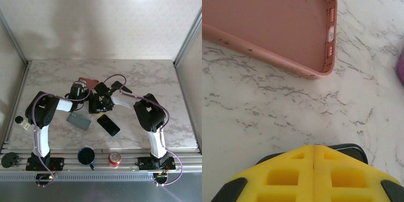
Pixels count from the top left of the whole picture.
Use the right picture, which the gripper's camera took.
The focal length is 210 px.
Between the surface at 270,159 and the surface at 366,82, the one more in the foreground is the surface at 270,159.
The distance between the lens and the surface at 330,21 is 5.7 inches.
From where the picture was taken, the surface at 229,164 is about 3.7 inches away.
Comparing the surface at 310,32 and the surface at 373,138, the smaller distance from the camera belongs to the surface at 310,32.
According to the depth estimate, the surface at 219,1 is 4.0 inches from the camera.
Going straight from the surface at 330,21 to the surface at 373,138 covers 3.6 inches.
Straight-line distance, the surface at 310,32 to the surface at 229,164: 3.6 inches.
